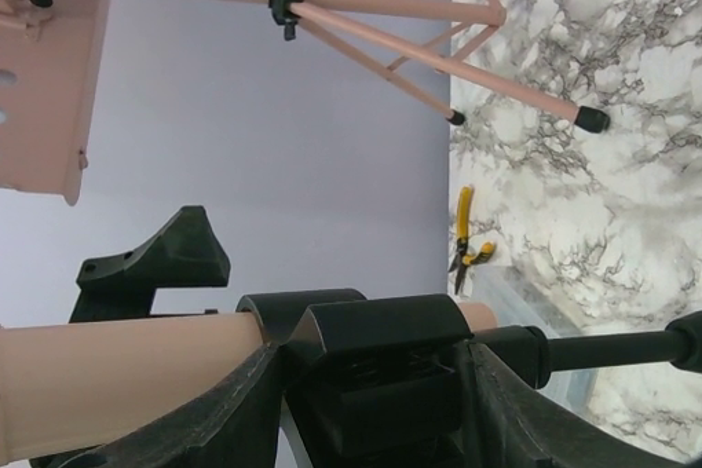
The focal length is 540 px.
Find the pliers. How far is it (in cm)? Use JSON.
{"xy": [461, 260], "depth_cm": 77.3}
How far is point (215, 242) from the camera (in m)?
0.34
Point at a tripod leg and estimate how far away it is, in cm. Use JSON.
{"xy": [587, 119], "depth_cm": 45.9}
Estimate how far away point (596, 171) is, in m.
0.48
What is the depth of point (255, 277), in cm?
83.1
